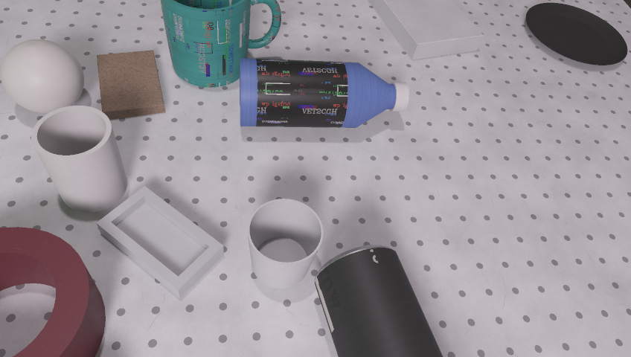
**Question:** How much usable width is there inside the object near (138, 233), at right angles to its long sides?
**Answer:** 3 cm.

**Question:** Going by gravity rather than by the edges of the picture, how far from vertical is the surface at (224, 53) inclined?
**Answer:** 2°.

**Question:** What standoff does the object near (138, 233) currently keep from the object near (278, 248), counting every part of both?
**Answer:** 2 cm.

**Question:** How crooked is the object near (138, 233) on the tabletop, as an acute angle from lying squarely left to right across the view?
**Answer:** 36°.

